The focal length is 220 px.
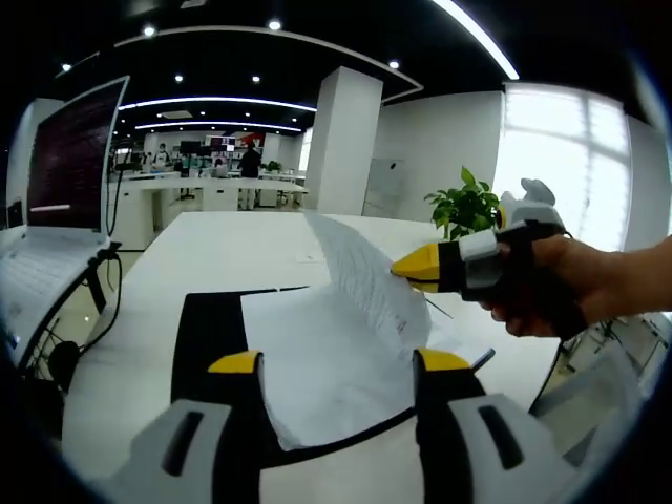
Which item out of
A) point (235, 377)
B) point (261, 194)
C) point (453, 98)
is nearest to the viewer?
point (235, 377)

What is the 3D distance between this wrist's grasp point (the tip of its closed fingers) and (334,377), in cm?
15.8

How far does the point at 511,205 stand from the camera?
6.28 inches

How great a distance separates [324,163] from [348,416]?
284.8 centimetres

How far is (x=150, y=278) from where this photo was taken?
34.7 centimetres

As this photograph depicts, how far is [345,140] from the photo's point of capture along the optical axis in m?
2.696

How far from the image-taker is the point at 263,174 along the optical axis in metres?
4.506

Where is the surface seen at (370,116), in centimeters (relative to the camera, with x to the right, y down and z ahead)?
(44.2, -192.3, 268.3)

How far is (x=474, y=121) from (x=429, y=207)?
1367 mm

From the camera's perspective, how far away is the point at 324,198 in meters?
2.895

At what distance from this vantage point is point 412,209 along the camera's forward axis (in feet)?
10.048

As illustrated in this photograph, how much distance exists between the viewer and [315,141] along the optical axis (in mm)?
2905

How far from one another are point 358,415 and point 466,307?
392 millimetres

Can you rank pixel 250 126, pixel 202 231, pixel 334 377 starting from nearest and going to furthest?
pixel 334 377 < pixel 202 231 < pixel 250 126

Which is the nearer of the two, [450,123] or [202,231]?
[202,231]

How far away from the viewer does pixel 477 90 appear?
189.9cm

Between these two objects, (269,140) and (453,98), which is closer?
(453,98)

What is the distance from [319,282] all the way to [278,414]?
315mm

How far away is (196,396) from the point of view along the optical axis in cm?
5.7

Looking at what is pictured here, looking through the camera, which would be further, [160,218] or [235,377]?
[160,218]

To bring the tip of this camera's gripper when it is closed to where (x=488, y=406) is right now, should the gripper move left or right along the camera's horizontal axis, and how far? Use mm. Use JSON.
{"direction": "right", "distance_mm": 42}

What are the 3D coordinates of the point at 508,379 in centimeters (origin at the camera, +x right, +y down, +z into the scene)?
(27.8, 20.9, 23.5)

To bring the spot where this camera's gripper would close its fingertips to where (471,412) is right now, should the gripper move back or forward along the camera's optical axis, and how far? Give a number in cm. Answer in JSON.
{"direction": "back", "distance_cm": 7.3}

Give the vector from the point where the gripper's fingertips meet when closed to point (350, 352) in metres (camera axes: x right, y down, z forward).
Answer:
(0.012, 0.081, 0.171)

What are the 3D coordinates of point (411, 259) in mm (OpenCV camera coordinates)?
(64, 7, 190)

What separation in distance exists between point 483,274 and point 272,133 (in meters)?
7.257

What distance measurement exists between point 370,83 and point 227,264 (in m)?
3.231
